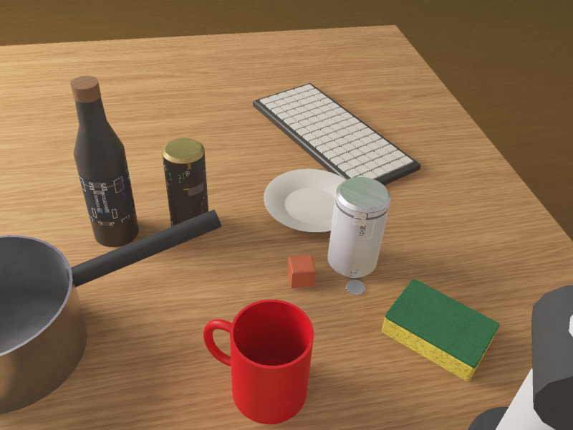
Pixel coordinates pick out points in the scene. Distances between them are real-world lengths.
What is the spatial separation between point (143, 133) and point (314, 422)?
581mm

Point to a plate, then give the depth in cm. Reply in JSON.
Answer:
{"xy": [303, 199], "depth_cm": 85.4}

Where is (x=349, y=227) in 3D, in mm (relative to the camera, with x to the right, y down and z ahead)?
(75, 15, 688)

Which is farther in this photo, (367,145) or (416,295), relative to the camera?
(367,145)

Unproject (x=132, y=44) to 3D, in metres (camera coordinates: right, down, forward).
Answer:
(-0.327, -0.361, 1.211)

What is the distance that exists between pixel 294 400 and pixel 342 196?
240mm

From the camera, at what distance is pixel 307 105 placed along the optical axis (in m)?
1.026

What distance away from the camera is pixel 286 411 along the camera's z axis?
0.582m

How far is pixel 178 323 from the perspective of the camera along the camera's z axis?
0.683 metres

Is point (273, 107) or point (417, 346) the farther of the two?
point (273, 107)

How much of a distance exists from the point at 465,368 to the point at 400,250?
0.205m

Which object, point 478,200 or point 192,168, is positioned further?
point 478,200

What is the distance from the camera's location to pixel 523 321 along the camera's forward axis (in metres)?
0.707

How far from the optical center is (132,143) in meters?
0.947

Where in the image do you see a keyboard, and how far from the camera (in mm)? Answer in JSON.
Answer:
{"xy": [335, 135], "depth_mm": 960}

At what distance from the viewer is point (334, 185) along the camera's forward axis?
0.871m

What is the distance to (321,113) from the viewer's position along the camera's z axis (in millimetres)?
1012

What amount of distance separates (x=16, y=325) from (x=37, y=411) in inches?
4.72

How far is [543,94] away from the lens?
95.31 inches
